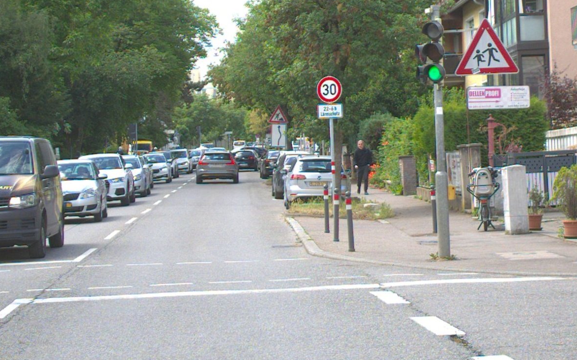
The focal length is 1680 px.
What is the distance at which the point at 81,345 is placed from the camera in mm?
13952

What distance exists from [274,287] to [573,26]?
33750mm

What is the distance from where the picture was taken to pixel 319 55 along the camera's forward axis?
39.2m

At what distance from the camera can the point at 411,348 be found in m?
13.0

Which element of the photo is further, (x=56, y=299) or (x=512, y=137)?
(x=512, y=137)

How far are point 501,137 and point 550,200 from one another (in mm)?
9712

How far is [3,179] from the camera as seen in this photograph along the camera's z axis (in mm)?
26100

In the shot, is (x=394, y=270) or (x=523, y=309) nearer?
(x=523, y=309)

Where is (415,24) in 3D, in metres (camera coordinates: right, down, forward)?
(2.89, -3.50, 38.09)

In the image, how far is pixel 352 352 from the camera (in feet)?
42.3

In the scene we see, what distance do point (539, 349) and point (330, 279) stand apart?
8.30m

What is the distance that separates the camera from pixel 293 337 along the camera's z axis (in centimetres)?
1407

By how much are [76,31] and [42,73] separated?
4.45 m

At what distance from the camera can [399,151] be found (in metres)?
62.4

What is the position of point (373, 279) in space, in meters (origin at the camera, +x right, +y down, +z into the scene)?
(1.04, 1.20, 20.43)

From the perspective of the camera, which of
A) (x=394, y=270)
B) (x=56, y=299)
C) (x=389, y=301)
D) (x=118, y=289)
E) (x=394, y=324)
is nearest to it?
(x=394, y=324)

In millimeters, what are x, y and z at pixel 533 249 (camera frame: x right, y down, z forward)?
(3691, 1051, 25338)

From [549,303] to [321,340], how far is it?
3333mm

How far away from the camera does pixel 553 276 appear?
2002 centimetres

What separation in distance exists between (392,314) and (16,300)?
4730 mm

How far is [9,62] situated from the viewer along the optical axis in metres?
74.6

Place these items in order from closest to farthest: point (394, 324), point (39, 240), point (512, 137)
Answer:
point (394, 324), point (39, 240), point (512, 137)

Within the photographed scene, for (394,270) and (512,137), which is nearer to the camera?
(394,270)
